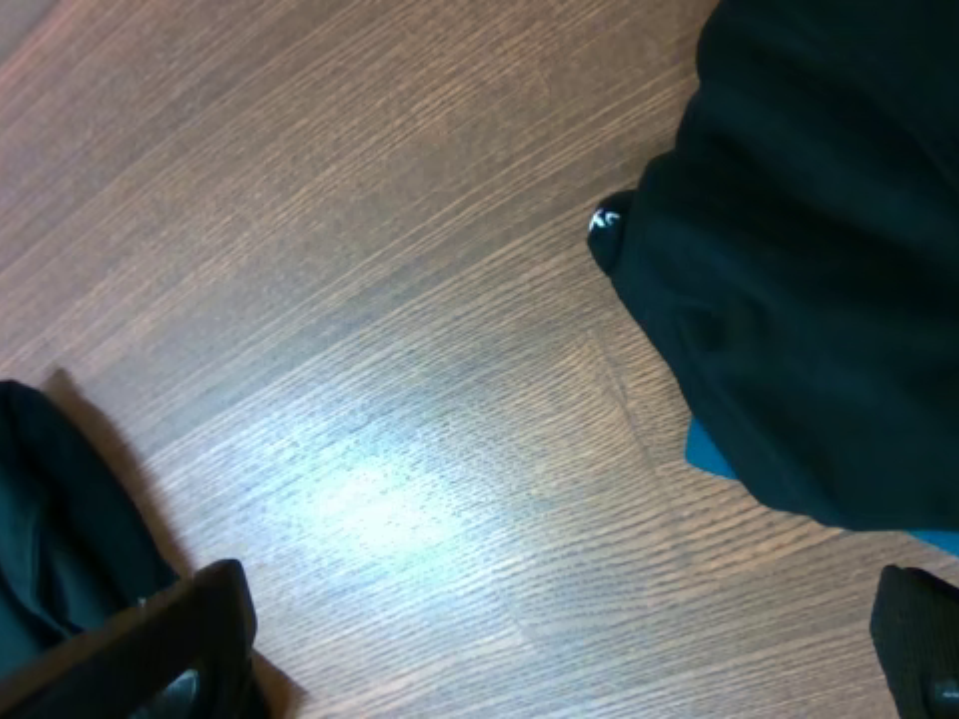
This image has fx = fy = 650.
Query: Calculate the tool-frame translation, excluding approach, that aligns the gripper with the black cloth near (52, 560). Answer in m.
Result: left by 0.26 m and down by 0.15 m
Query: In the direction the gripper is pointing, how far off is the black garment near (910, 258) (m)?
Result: 0.11 m
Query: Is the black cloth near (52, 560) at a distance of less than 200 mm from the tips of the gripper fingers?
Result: no
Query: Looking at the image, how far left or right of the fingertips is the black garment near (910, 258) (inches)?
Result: right by 4 in
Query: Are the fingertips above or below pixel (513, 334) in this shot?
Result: below
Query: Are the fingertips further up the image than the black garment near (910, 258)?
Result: no
